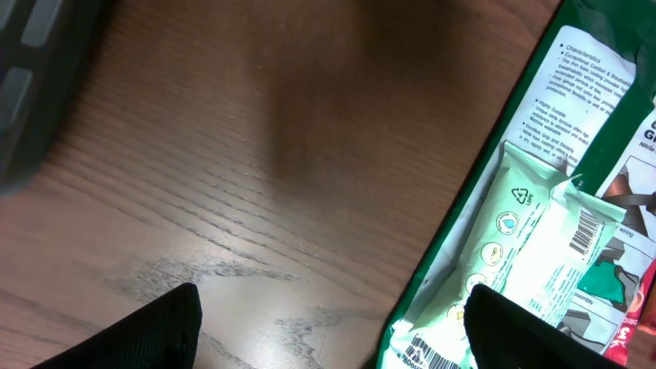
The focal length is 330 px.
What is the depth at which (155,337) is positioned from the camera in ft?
0.24

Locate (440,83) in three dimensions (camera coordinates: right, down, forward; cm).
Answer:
(6.6, -6.1, 19.8)

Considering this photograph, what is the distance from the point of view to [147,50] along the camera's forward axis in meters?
0.18

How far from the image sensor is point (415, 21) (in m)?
0.19

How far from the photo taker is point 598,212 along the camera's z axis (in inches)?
7.61

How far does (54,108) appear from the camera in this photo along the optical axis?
0.548 feet

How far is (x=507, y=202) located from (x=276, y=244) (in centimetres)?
13.4

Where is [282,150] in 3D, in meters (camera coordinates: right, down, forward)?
(-0.028, -0.020, 0.194)

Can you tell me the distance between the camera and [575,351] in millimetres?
59

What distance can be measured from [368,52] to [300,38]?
39 millimetres

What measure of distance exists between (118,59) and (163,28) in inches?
1.17

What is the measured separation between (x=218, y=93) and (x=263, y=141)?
1.43 inches

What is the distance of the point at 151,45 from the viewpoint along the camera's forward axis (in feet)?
0.59

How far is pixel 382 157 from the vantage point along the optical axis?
20.0 centimetres

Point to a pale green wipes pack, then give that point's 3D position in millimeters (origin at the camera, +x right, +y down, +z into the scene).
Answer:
(537, 255), at (115, 39, 184)
